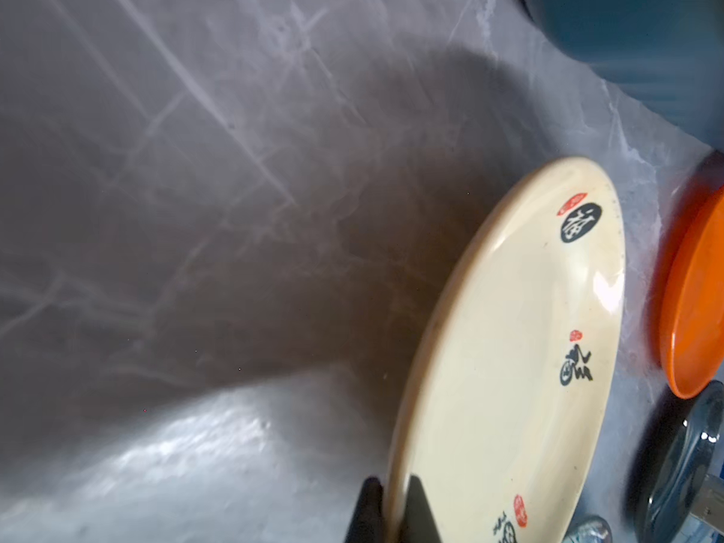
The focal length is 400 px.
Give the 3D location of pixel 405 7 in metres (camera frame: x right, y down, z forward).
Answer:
(0.012, -0.068, 0.110)

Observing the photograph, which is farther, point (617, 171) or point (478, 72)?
point (617, 171)

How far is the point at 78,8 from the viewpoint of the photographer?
3.04 inches

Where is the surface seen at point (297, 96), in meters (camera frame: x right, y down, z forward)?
(-0.015, -0.040, 0.101)

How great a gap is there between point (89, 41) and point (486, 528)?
175 millimetres

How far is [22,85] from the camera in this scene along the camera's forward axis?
76 mm

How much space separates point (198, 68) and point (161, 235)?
34 millimetres

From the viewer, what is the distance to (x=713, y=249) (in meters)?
0.273

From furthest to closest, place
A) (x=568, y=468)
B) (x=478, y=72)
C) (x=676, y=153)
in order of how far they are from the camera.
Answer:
(x=676, y=153), (x=568, y=468), (x=478, y=72)

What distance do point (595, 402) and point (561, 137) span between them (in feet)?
0.368

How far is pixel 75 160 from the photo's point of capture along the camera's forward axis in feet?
0.269

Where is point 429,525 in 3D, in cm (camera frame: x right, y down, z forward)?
(1.3, 4.4, 7.4)

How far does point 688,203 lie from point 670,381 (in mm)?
109

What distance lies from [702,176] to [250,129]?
0.293 metres

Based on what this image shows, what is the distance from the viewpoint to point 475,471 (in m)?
0.141

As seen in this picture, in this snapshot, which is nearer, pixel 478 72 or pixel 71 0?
pixel 71 0

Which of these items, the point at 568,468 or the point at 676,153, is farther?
the point at 676,153

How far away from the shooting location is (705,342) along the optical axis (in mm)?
294

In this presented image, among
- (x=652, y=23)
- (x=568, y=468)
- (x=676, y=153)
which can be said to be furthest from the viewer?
(x=676, y=153)

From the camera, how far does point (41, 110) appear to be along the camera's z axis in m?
0.078

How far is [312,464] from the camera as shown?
0.129 m

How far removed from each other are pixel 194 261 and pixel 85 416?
0.038m

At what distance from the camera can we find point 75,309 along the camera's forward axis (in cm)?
8.8
